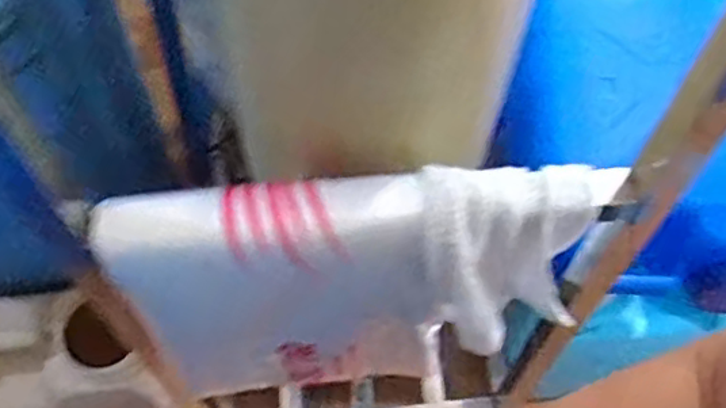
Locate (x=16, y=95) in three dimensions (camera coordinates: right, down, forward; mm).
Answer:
(-392, -123, 867)

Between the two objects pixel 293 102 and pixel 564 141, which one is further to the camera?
pixel 564 141

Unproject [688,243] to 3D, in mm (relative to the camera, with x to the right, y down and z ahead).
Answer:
(377, 45, 896)

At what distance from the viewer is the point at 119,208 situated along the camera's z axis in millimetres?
545

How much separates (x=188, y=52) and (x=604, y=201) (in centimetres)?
69.2

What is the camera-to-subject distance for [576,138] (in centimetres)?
94.8

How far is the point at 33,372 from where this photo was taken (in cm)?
105.2

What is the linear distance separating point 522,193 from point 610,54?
1.582 feet

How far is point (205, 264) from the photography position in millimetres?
556

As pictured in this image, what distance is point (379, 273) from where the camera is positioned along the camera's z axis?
1.876ft

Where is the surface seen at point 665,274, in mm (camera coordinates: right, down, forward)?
(365, 85, 933)

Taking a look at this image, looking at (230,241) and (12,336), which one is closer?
(230,241)

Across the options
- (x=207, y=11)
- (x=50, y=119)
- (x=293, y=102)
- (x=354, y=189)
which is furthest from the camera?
(x=207, y=11)

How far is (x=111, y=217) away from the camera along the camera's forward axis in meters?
0.54

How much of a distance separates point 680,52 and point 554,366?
0.49 m

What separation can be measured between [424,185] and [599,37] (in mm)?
530

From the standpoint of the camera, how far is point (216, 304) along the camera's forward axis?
604mm

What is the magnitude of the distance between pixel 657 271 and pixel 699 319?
8.06 inches

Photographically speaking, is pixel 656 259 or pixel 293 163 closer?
pixel 293 163

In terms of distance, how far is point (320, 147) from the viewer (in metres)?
0.73

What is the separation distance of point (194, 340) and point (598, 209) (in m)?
0.35

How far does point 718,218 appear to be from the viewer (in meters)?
0.89

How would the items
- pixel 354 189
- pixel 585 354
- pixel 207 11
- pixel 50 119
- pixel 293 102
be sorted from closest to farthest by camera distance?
pixel 354 189, pixel 293 102, pixel 50 119, pixel 207 11, pixel 585 354
